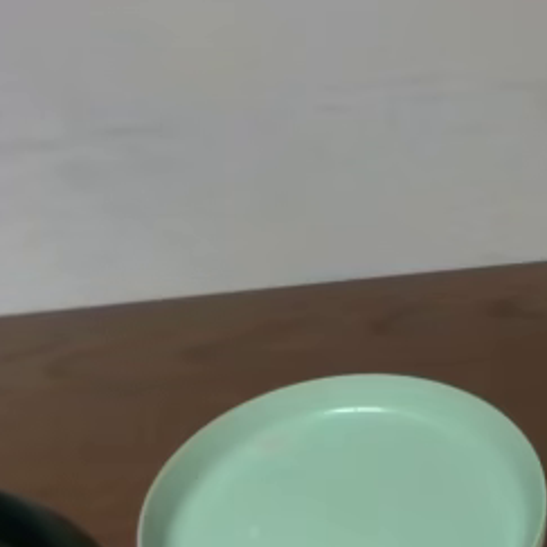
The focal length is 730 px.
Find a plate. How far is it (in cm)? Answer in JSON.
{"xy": [345, 507], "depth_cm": 35.0}
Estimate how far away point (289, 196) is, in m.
0.566
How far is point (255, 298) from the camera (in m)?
0.597
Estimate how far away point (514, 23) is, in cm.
49.8
